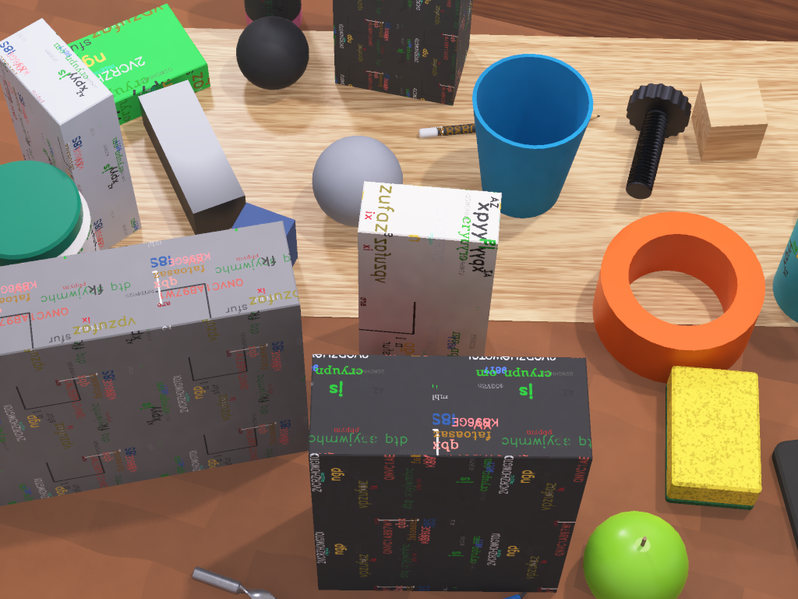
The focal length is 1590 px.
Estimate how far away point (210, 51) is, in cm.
126.9
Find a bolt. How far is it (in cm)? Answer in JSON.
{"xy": [654, 125], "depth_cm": 119.7}
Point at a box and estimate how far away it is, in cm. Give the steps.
Pixel: (446, 470)
Edge pixels: (309, 472), (587, 475)
Span in pixels = √((587 − 309)² + (475 − 472)²) = 278 px
Physical span ≈ 15.5 cm
Depth = focal length × physical span ÷ span in pixels = 1590 × 15.5 ÷ 278 = 88.7 cm
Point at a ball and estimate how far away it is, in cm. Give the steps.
Pixel: (350, 174)
Edge pixels: (320, 208), (386, 145)
Span in pixels = √((386 − 320)² + (208 − 145)²) = 91 px
Physical span ≈ 6.5 cm
Depth = focal length × physical span ÷ span in pixels = 1590 × 6.5 ÷ 91 = 113.6 cm
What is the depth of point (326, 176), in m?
1.139
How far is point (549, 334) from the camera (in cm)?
113.7
